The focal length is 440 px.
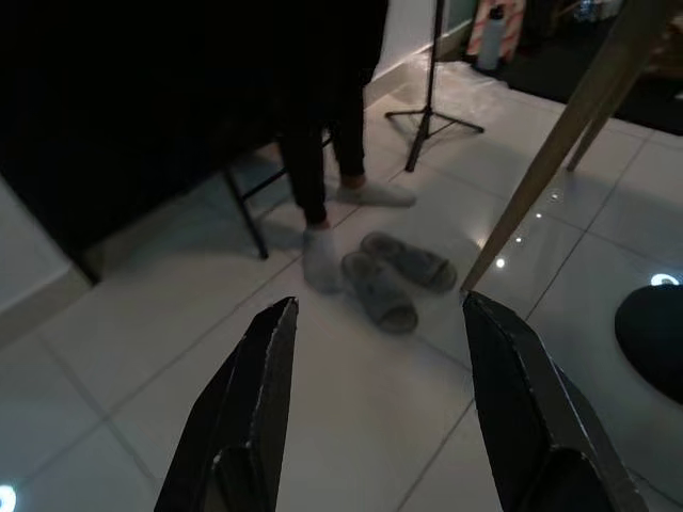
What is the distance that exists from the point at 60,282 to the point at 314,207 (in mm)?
601

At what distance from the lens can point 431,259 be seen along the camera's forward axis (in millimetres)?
1041

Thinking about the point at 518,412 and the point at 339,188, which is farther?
the point at 339,188

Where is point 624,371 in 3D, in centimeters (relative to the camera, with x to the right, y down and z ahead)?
(56.2, 23.8, 87.0)

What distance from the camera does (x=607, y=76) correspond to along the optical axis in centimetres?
62.4

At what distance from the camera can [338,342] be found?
3.086 ft

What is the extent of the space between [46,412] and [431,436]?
2.480ft

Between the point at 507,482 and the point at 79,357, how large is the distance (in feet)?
3.484

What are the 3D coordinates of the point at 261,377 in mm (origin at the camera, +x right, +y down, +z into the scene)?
(-14, 21, 74)

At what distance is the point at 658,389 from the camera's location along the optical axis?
84.4 cm

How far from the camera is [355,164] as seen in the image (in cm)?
114.0

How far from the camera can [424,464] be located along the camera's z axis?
30.59 inches

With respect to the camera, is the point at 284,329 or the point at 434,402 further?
the point at 434,402

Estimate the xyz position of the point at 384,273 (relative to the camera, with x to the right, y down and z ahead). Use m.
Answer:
(0.095, 0.047, 1.029)

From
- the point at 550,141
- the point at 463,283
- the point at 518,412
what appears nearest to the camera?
the point at 518,412

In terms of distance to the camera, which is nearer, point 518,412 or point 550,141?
point 518,412

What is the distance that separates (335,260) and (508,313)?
971 millimetres

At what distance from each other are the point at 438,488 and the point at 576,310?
50.0cm

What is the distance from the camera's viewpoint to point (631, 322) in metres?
0.931

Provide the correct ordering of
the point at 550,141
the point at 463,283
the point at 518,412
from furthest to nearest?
the point at 463,283 → the point at 550,141 → the point at 518,412

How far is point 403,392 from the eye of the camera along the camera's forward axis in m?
0.862

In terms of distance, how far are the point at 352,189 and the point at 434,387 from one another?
585mm

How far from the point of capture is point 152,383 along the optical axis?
2.927ft
